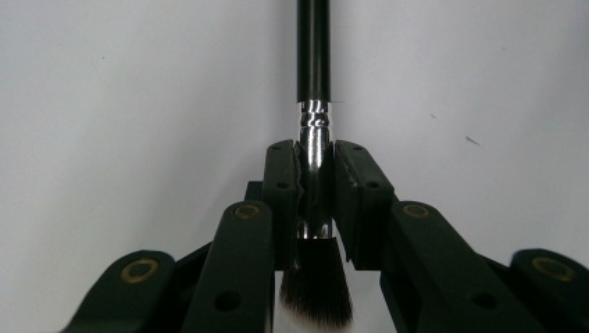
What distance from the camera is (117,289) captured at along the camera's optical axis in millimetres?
53

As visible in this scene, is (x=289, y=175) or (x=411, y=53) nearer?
(x=289, y=175)

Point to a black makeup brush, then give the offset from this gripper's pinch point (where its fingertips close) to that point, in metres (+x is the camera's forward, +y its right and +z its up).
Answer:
[313, 63], offset (-0.023, -0.004, 0.033)

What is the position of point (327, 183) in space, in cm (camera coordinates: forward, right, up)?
(9.1, 1.0, -0.5)

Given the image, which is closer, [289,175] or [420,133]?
[289,175]

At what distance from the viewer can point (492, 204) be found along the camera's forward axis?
12.3 cm

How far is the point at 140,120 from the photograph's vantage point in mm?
122

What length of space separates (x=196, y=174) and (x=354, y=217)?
7.2 centimetres

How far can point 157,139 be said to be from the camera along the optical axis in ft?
0.399

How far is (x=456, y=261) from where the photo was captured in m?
0.056

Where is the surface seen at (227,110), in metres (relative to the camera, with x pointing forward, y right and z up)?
(0.123, -0.027, 0.023)

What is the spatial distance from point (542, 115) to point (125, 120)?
0.172 metres

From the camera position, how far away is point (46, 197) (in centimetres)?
12.0

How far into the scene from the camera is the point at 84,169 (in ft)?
0.395

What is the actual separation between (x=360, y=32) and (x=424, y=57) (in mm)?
29

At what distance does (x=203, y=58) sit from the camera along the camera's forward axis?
123 mm

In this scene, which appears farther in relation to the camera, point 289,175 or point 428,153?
point 428,153

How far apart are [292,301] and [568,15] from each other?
0.160 metres
